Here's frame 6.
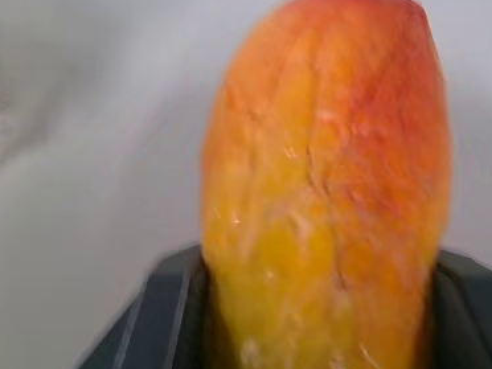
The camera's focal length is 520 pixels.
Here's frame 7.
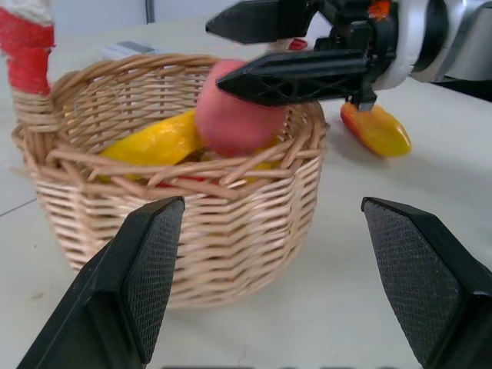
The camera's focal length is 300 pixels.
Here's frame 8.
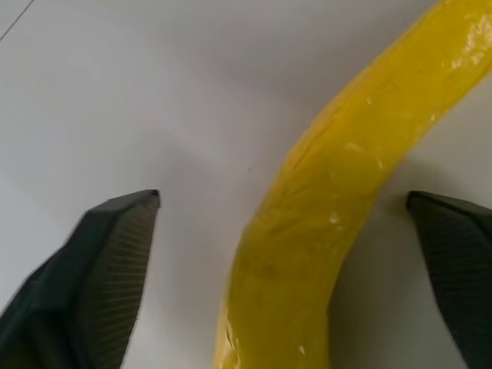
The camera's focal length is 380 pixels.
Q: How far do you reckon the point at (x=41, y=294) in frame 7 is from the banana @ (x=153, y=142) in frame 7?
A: 121 millimeters
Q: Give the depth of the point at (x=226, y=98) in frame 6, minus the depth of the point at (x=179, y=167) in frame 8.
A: -36 millimeters
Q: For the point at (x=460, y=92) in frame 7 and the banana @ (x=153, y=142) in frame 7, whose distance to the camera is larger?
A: the point at (x=460, y=92) in frame 7
